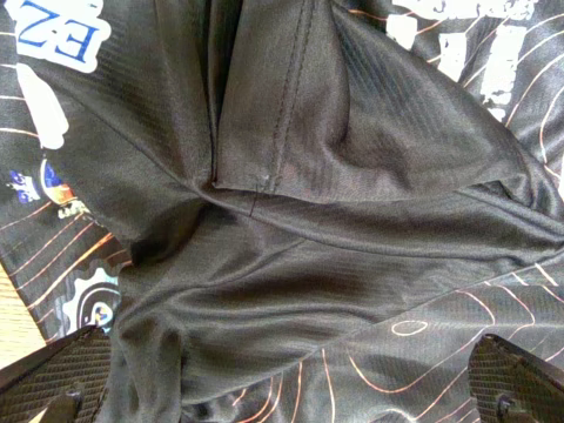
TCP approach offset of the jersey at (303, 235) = 6 cm
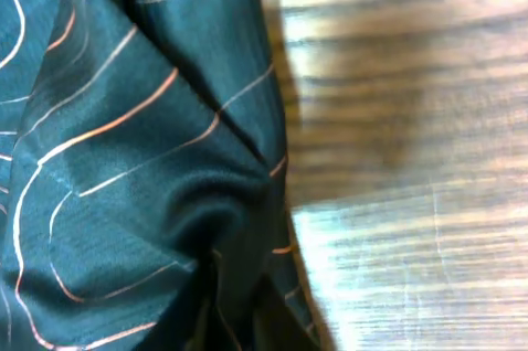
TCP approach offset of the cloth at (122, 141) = 2 cm
